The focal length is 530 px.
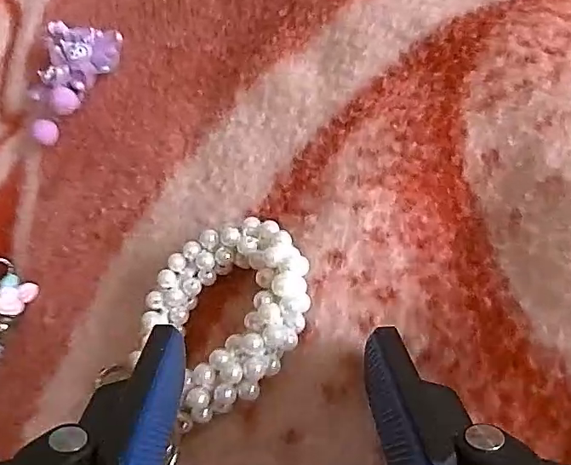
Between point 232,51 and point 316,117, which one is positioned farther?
point 232,51

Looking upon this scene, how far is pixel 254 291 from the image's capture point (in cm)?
15.5

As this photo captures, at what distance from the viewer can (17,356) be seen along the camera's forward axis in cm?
19.7

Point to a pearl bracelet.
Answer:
[249, 301]

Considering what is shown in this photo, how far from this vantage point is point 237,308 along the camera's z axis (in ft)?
0.510

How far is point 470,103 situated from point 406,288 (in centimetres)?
6.6

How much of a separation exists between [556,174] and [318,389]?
89mm

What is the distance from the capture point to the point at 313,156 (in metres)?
0.176

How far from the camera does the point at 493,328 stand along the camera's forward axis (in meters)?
0.119

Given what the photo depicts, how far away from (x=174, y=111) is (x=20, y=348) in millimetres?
126

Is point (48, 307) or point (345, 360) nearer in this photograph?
point (345, 360)

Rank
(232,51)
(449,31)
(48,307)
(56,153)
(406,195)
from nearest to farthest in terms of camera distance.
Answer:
(406,195) < (449,31) < (48,307) < (232,51) < (56,153)

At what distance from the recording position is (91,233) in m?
0.214

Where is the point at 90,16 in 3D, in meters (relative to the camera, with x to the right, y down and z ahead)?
(-0.135, -0.149, 0.324)

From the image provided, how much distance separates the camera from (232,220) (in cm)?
17.9

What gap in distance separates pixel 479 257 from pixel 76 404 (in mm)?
138

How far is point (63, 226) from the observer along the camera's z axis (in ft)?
0.755

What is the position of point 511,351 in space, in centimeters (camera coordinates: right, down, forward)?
(5.3, 2.8, 11.2)
